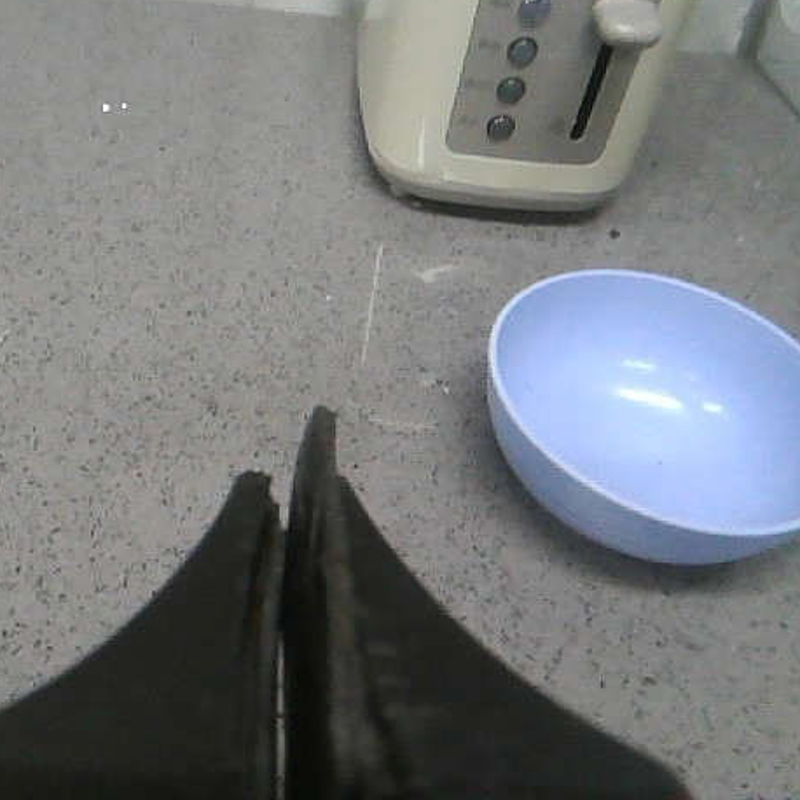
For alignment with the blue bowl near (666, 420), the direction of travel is right.
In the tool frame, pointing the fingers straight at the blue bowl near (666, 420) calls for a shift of 16.0 cm to the right and 8.7 cm down.
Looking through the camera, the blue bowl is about 36.9 cm away.
